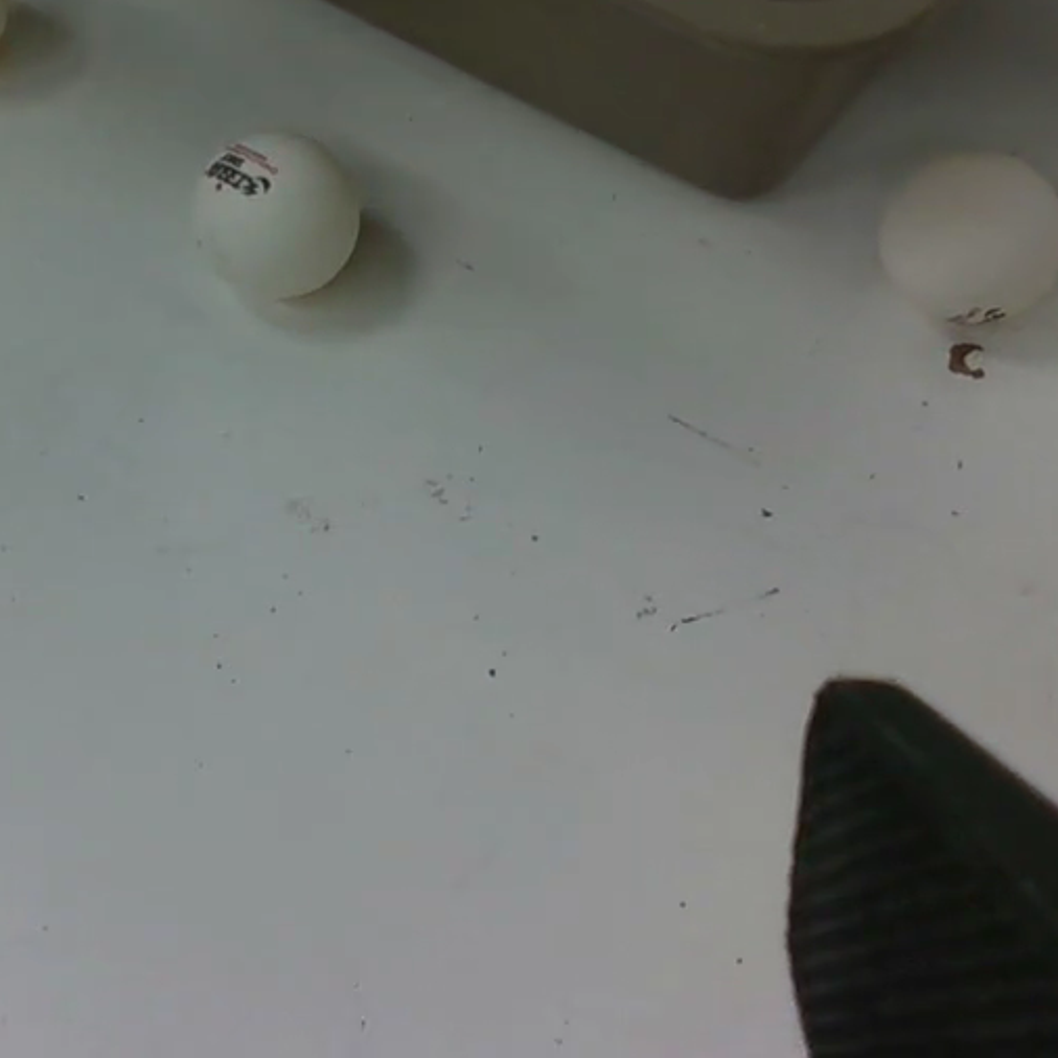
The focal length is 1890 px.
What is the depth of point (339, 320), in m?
0.46
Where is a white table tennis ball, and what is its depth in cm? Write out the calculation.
Pixel: (272, 193)
Edges: (217, 157), (336, 275)
Apparent span = √((336 - 217)² + (275 - 157)²) = 168 px
Real span ≈ 3.9 cm
Depth = focal length × real span / apparent span = 1890 × 3.9 / 168 = 43.9 cm
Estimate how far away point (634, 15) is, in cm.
39.7
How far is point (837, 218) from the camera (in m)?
0.47
